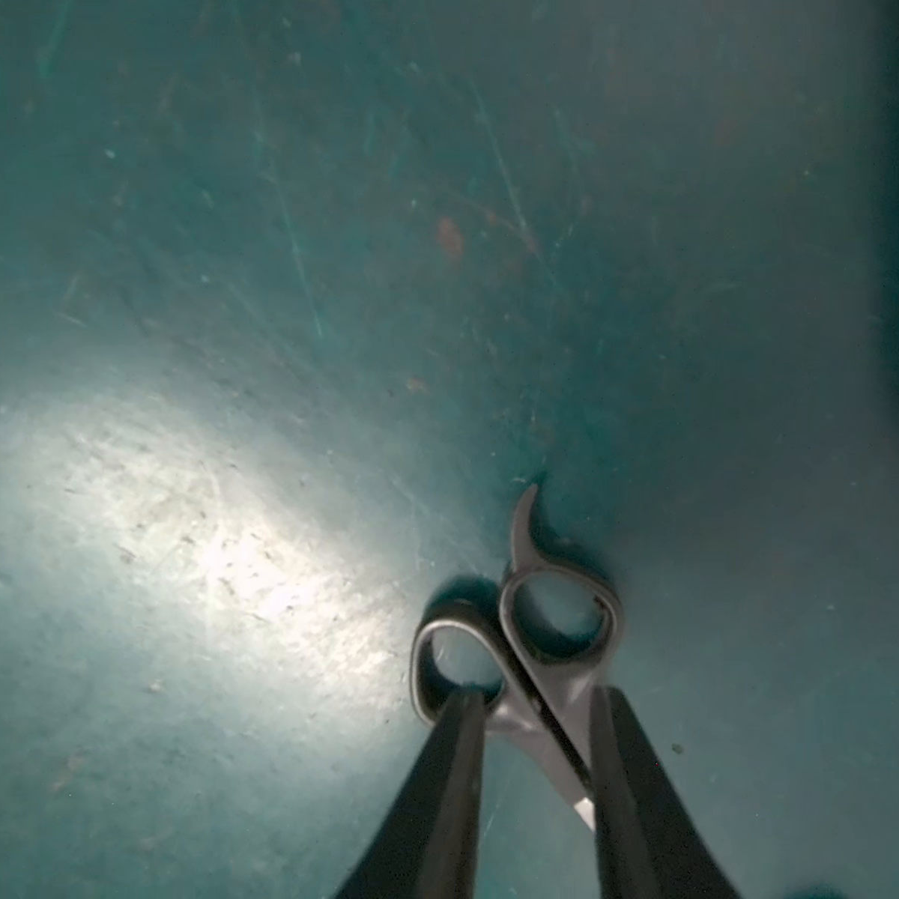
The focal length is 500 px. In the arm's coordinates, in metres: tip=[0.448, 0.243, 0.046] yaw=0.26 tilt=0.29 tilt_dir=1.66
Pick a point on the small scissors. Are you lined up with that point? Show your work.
Small scissors: pixel (555, 690)
Spot straight below the gripper: (507, 650)
Error right in the image ≈ 0.012 m
Error up in the image ≈ -0.010 m
Image right, in the arm's axes = (cos(yaw), sin(yaw)) = (cos(0.26), sin(0.26)) = (0.966, 0.257)
Image up, in the arm's axes = (-sin(yaw), cos(yaw)) = (-0.257, 0.966)
Move = error right × image right + error up × image up = 0.012 × (0.966, 0.257) + (-0.010) × (-0.257, 0.966) = (0.014, -0.007) m
Goal = tip + move = (0.448, 0.243) + (0.014, -0.007) = (0.462, 0.236) m
Length of the move = √(0.014² + (-0.007)²) = 0.016 m
Lined up (within 0.02 m)? 0.016 < 0.02, so yes
